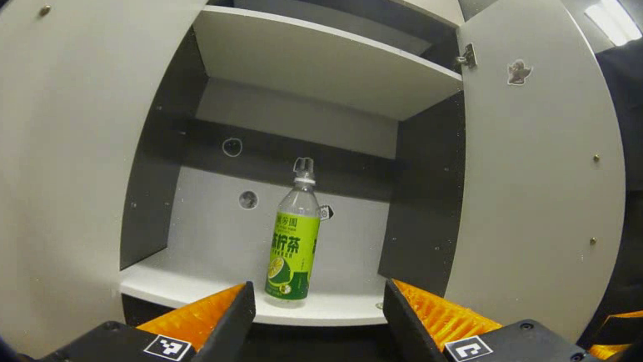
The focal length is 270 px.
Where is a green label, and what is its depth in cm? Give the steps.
Pixel: (295, 235)
Opposite edges: (269, 253), (312, 260)
Size in pixels = sqrt((312 - 269)**2 + (260 - 253)**2) = 44 px
Real size ~ 5.3 cm
Distance from the camera = focal length * real size / size in pixels = 270 * 5.3 / 44 = 32.5 cm
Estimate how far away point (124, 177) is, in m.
0.214
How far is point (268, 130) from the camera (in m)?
0.533
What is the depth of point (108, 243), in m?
0.183
